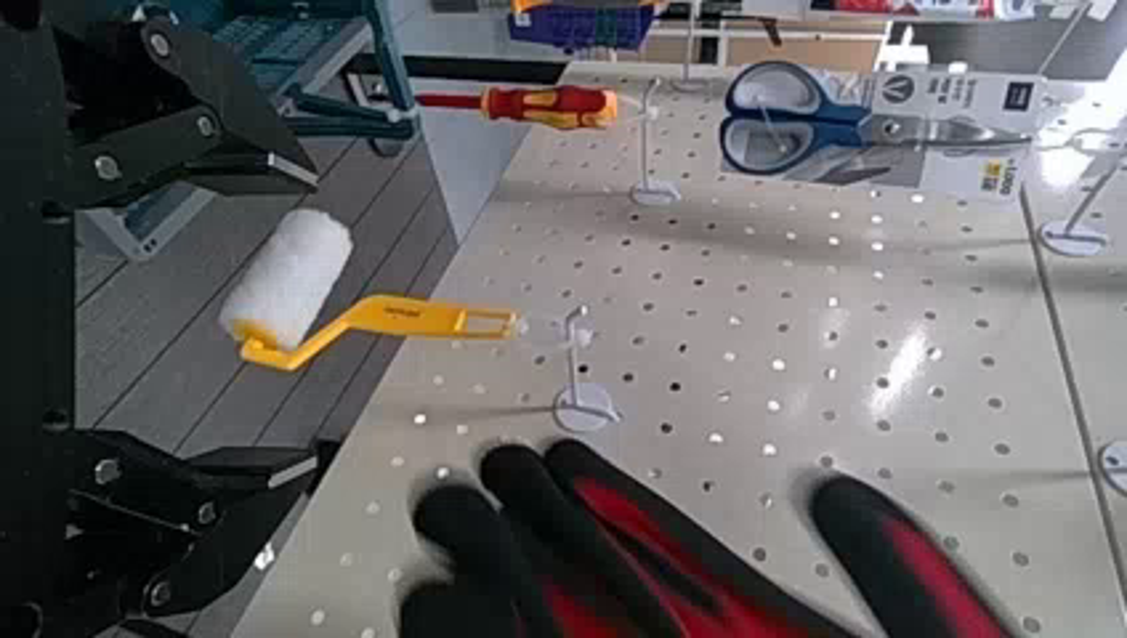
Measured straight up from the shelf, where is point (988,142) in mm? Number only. 82
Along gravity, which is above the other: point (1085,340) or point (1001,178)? point (1001,178)
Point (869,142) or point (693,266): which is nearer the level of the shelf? point (693,266)
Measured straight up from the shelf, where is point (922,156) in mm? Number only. 74
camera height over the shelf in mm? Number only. 298
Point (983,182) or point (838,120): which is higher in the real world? point (838,120)
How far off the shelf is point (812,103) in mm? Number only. 91
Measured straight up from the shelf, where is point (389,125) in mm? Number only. 101
